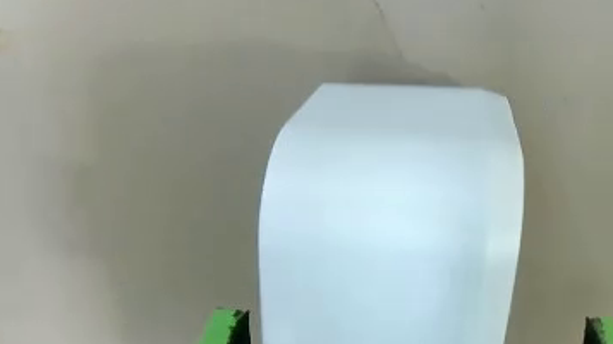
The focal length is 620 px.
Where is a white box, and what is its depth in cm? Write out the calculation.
Pixel: (394, 246)
Opposite edges: (260, 309), (509, 309)
Span in pixels = 509 - 260 = 249 px
True span: about 4.8 cm
Depth = focal length * true span / span in pixels = 620 * 4.8 / 249 = 12.0 cm
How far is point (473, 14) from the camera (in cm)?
16.5
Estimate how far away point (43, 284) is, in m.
0.204
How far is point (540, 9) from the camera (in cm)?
16.3
